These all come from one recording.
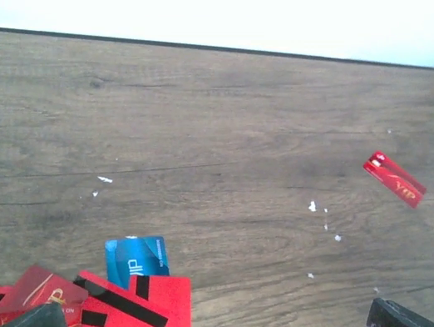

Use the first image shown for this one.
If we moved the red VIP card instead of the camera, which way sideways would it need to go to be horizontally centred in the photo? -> Left
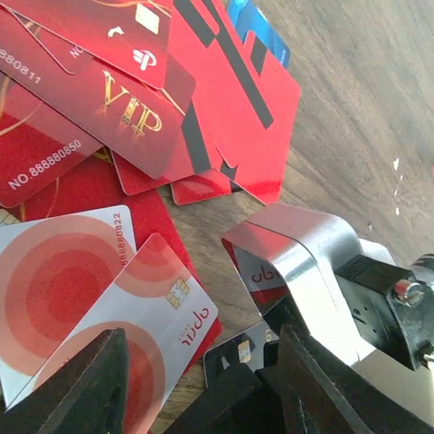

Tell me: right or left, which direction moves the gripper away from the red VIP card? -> Right
